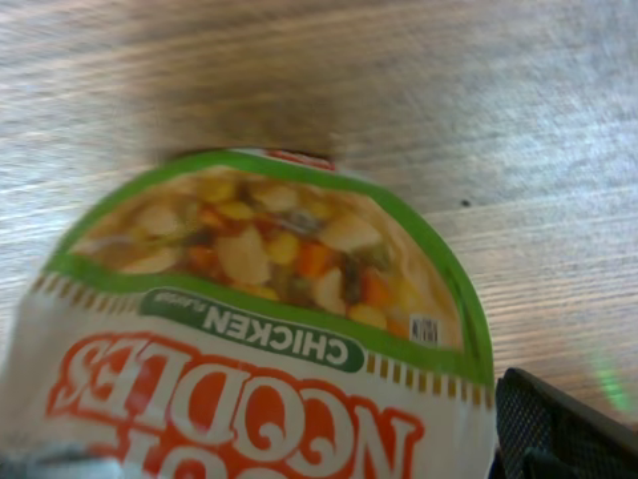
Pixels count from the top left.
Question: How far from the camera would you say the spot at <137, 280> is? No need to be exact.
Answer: about 8 centimetres

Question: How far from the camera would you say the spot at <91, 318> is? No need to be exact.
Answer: about 7 centimetres

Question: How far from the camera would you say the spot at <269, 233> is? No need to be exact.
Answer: about 9 centimetres

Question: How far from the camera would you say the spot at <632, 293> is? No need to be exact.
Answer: about 19 centimetres

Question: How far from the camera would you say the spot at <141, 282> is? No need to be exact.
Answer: about 8 centimetres

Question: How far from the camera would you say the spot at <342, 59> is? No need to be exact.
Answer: about 10 centimetres

